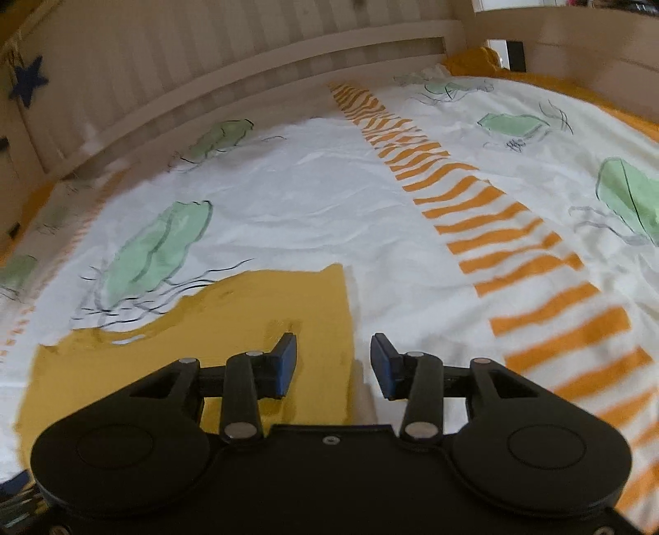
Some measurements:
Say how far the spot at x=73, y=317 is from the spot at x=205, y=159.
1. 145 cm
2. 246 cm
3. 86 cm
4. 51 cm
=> 4
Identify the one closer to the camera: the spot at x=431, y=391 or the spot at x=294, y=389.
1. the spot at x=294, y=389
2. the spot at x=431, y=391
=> 2
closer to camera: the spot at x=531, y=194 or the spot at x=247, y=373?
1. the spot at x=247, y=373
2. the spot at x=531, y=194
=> 1
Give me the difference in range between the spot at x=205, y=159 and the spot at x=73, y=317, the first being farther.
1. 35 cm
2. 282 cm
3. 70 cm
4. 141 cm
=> 1
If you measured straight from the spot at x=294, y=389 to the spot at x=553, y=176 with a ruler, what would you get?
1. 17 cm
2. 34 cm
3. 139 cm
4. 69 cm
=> 2
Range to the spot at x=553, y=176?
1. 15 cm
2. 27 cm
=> 2
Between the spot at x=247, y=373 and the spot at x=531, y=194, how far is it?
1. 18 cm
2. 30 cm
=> 2
